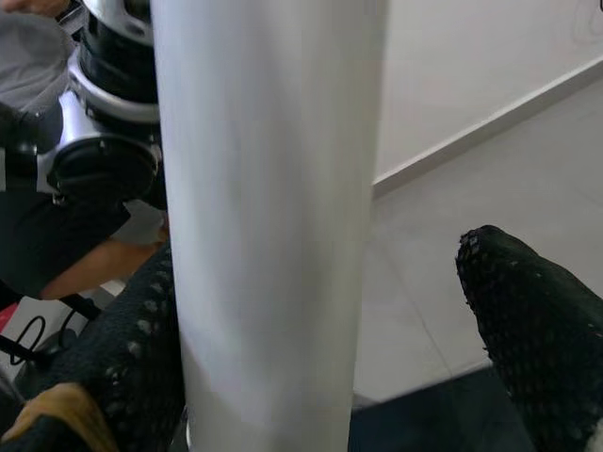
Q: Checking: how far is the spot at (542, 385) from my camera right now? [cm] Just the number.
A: 6.5
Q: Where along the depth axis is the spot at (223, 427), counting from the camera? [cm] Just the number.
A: 6.6
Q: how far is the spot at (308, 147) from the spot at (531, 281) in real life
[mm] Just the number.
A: 51
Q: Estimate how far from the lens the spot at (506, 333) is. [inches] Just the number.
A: 2.9
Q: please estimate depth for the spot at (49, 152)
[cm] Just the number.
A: 21.4
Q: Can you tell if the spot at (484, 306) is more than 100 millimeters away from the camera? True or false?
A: false
